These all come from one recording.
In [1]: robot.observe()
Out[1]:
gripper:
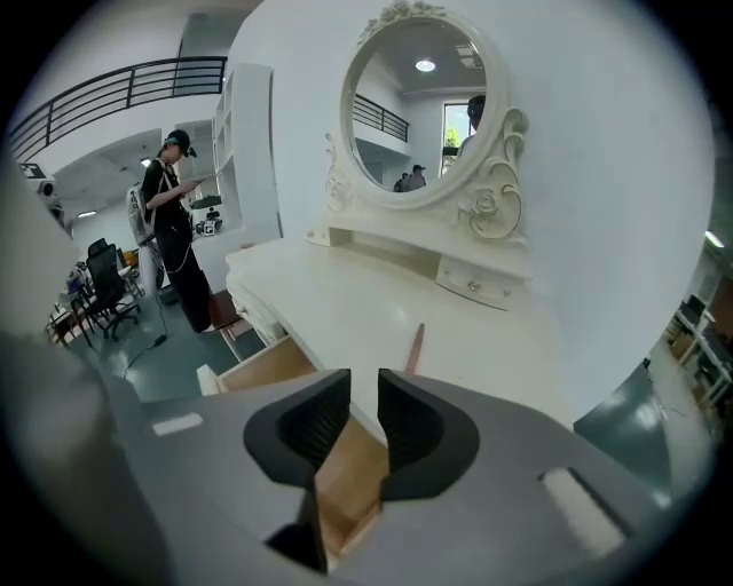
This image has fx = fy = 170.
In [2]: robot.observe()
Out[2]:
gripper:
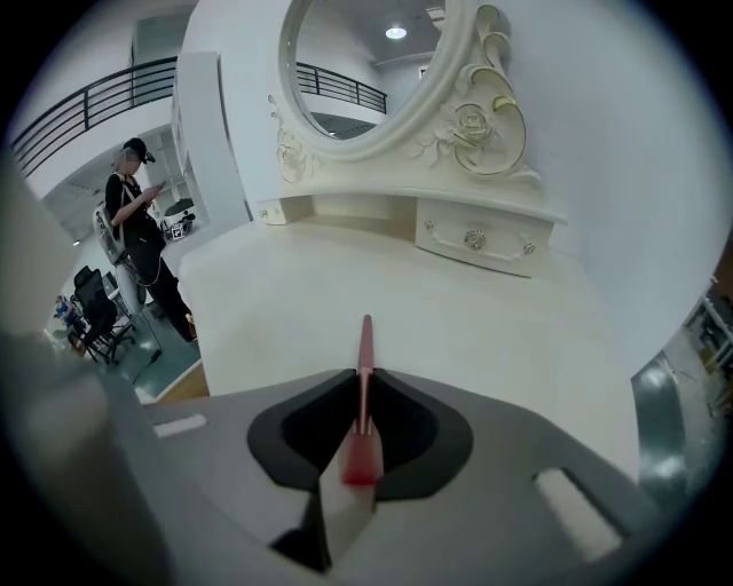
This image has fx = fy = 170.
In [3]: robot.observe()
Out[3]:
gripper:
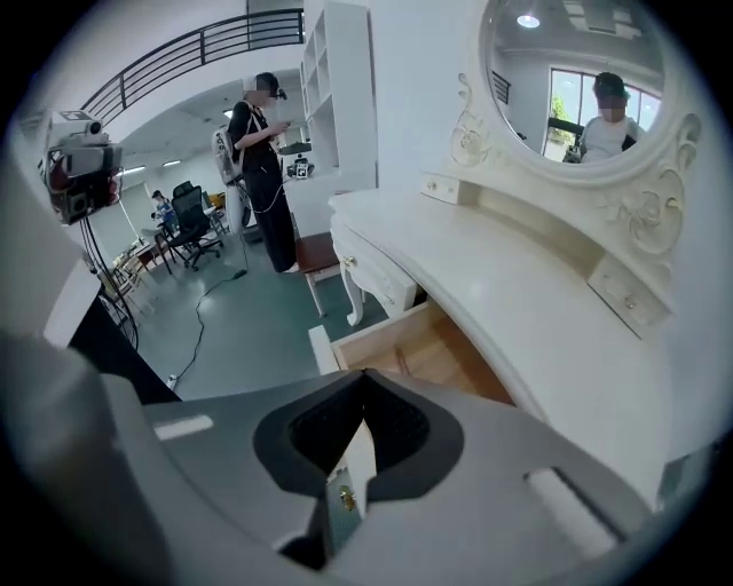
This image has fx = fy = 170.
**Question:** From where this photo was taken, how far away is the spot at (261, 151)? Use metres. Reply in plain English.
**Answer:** The estimated depth of the spot at (261, 151) from the camera is 0.950 m.

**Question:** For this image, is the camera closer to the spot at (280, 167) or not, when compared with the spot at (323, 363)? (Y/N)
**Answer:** N

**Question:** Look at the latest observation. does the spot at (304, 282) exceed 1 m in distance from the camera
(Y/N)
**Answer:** Y

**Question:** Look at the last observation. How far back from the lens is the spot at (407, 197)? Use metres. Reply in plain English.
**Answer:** The scene depth at the spot at (407, 197) is 0.544 m.

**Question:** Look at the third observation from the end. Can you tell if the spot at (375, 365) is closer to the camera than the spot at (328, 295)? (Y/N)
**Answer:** Y

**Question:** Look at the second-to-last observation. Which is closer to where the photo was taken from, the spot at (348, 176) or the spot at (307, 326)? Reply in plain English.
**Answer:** From the camera's viewpoint, the closer of the spot at (348, 176) and the spot at (307, 326) is the spot at (307, 326).

